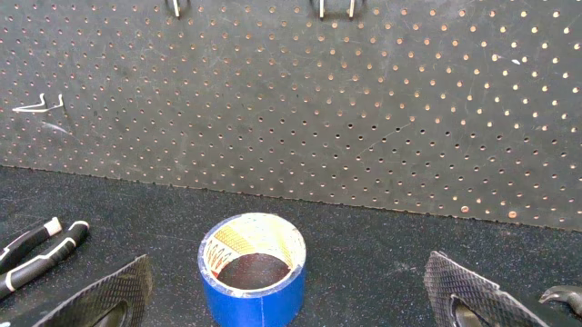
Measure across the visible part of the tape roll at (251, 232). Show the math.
Actual size ≈ 8.0 cm
Edges: (199, 269), (305, 269)
Apparent size = 305 - 199 = 106 px
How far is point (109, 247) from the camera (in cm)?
31.2
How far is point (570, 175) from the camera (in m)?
0.304
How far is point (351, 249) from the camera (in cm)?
30.5
